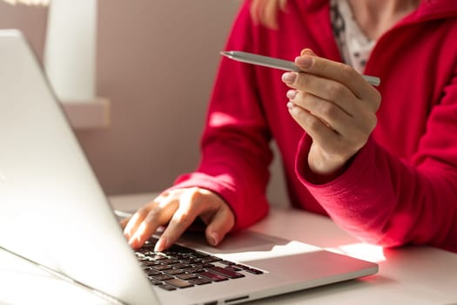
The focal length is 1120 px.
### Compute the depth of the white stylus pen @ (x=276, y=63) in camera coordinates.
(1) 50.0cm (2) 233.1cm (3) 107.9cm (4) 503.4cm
(3)

